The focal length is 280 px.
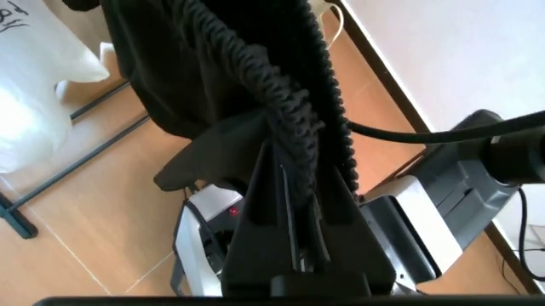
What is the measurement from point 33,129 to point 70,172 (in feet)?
1.71

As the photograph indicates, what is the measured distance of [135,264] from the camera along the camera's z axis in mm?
1091

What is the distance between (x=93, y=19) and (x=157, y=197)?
692 mm

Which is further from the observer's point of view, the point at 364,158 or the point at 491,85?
the point at 364,158

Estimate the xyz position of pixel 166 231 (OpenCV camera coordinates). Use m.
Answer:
(-0.433, 0.317, 1.135)

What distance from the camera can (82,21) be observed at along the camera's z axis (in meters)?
0.92

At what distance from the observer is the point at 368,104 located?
1475 millimetres

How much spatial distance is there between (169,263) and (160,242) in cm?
9.3

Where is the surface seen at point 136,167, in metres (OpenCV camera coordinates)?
(-0.552, 0.051, 1.126)

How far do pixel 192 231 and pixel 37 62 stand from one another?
2.058 ft

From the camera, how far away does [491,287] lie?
1621mm

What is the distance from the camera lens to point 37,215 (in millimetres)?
1017

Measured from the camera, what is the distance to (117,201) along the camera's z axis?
109.6 centimetres

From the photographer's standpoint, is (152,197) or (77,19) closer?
(77,19)

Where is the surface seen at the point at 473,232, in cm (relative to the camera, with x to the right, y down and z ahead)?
(28.5, 11.0, 38.9)

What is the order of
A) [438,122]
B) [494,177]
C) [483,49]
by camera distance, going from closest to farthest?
[494,177] → [483,49] → [438,122]

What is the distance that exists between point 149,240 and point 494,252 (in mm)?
1939

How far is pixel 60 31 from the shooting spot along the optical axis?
57.1 cm

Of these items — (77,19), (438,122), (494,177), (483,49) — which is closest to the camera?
(494,177)

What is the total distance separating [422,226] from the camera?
37.7 centimetres

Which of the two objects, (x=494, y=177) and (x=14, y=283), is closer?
(x=494, y=177)

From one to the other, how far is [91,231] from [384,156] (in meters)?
1.43

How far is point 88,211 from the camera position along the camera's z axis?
106.4cm
